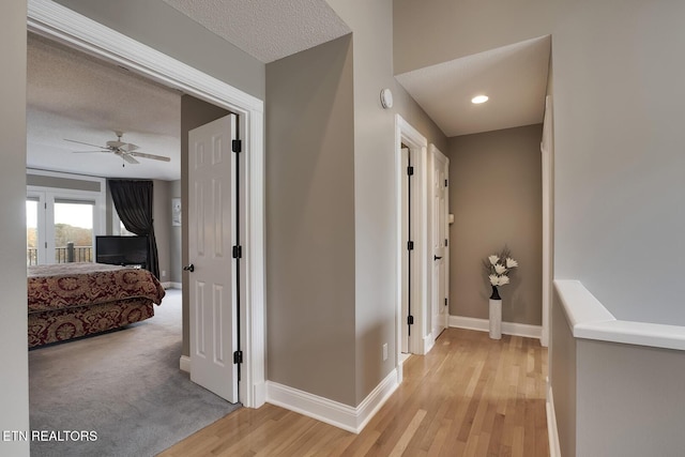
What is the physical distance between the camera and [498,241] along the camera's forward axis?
3744 millimetres

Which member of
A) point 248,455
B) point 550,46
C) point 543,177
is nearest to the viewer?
point 248,455

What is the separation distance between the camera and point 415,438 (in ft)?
6.10

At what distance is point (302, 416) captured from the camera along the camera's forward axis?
6.82 ft

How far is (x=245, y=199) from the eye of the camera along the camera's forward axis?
2.20m

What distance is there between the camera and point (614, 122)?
5.94 ft

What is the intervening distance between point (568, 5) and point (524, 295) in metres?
2.75

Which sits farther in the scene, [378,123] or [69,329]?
[69,329]

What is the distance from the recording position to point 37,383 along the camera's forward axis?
2.59 meters

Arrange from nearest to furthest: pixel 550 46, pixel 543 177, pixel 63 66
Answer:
1. pixel 550 46
2. pixel 63 66
3. pixel 543 177

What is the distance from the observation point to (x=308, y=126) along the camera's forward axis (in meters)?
2.12

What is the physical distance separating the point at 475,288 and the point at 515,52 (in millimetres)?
2568

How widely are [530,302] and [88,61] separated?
182 inches

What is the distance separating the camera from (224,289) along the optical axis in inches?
88.9

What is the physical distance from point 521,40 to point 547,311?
7.77 ft

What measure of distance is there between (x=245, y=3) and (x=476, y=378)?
2.99 meters

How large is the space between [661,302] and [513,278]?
76.2 inches

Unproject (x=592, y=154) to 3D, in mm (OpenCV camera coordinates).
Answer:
(1427, -422, 1848)

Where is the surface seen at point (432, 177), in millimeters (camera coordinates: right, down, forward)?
(938, -533, 3355)

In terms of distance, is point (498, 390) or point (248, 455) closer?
point (248, 455)

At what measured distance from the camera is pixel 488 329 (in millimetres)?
3740

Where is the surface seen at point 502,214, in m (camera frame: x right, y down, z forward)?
(1.84, -0.16, 3.73)

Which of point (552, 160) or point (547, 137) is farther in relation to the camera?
point (547, 137)
